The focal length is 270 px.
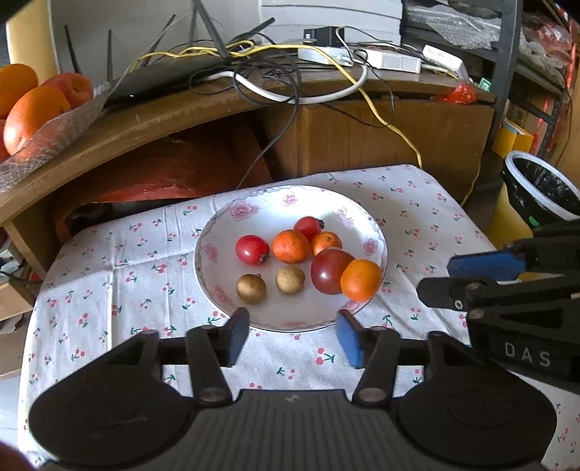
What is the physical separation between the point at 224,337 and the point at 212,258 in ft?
0.550

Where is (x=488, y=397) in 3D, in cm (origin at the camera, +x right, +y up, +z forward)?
(4.8, -3.6, 4.5)

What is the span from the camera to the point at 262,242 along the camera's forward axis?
257 millimetres

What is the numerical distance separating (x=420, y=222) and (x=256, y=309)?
223mm

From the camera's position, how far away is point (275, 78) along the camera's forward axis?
0.860ft

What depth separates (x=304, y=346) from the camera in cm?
21.7

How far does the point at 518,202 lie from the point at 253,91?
0.542m

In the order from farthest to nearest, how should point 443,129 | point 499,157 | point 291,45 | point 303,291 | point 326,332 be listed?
point 499,157 > point 443,129 > point 291,45 > point 303,291 > point 326,332

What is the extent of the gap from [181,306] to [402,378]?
21.1 centimetres

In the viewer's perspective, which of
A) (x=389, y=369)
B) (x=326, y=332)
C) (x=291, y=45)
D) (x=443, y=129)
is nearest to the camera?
(x=389, y=369)

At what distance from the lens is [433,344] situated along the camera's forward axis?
81mm

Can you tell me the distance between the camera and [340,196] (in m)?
0.295

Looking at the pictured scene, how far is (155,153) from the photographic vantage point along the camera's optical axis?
1.110ft

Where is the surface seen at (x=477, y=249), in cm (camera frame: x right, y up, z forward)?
(22.6, 0.2, 27.2)

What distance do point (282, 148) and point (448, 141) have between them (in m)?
0.307

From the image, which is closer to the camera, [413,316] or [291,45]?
[413,316]

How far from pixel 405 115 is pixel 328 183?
0.168 meters

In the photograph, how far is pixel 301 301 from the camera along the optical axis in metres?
0.238

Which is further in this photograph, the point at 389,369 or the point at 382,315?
the point at 382,315

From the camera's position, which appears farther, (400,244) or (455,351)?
(400,244)

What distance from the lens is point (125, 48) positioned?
36.0 cm

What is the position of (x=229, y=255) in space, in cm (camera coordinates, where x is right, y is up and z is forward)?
(-6.3, -0.4, 27.0)

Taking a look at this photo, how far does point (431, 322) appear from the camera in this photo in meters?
0.221
